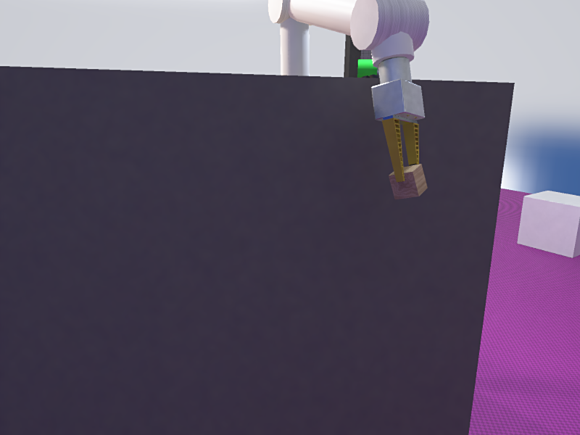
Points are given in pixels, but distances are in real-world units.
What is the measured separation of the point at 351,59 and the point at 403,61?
189.4 centimetres

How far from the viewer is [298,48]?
128.2 cm

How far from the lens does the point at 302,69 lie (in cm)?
129.4

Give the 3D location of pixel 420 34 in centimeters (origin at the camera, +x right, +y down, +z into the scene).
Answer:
(23.2, -32.4, 90.3)

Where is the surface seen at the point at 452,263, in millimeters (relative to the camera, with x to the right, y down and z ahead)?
(426, 120, 1334)

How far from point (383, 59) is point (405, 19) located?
0.073 metres

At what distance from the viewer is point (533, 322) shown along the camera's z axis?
2524 millimetres

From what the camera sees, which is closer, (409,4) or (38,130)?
(38,130)

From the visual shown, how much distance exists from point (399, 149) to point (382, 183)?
0.209 meters

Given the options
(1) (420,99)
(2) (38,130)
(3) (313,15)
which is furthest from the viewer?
(3) (313,15)

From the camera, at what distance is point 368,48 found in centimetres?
90.3

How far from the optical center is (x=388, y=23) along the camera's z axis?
0.870m

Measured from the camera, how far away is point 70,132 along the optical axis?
67.6cm

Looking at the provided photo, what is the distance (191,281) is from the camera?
843mm

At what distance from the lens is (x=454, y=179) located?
1.257 metres

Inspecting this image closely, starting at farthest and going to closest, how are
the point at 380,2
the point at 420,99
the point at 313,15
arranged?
1. the point at 313,15
2. the point at 420,99
3. the point at 380,2

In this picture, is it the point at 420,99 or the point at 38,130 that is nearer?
the point at 38,130

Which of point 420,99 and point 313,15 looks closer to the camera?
point 420,99

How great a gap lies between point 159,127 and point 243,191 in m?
0.186

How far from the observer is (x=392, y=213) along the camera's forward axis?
1134 mm

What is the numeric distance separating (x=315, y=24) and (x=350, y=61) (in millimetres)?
1611

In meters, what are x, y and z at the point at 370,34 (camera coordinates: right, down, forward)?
(0.139, -0.318, 0.887)

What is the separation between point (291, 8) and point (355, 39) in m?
0.367
